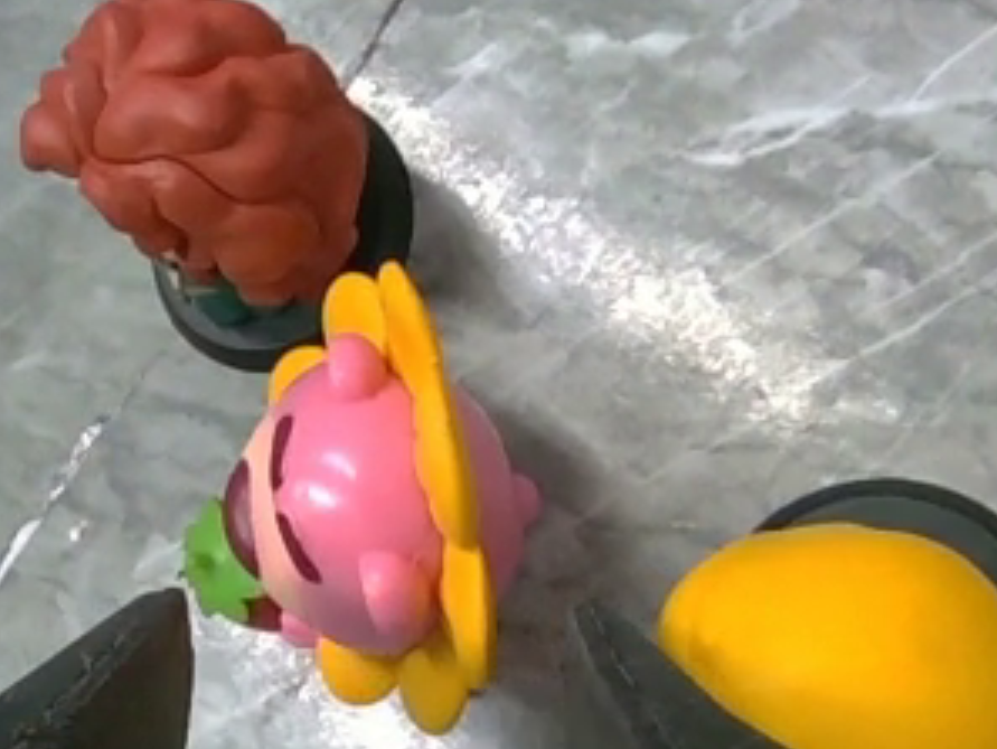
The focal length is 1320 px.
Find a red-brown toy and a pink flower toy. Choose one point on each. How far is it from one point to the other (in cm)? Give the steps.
Red-brown toy: pixel (206, 136), depth ≈ 16.1 cm
Pink flower toy: pixel (364, 539), depth ≈ 14.7 cm
Difference in the image plane ≈ 5.2 cm
Depth difference = 16.1 − 14.7 = 1.4 cm
Straight-line distance = √(difference in the image plane² + depth difference²) = √(5.2² + 1.4²) = 5.4 cm
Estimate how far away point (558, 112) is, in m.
0.203
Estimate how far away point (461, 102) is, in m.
0.209
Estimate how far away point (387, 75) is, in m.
0.214
